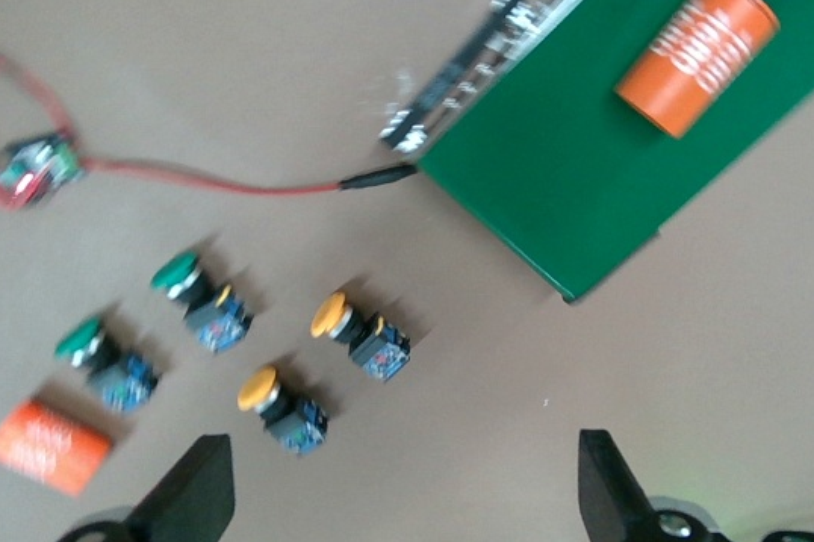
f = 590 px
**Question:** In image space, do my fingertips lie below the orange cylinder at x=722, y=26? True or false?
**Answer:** true

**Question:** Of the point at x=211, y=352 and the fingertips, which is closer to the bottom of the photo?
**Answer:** the fingertips

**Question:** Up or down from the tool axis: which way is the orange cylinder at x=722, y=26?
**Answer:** up

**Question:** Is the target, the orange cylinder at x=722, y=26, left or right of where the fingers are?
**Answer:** right

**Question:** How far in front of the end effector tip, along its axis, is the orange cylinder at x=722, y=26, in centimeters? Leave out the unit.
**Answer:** 17

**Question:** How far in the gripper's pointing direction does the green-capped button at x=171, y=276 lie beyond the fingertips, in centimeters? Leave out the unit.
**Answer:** 28

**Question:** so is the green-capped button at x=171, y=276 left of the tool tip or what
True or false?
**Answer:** true

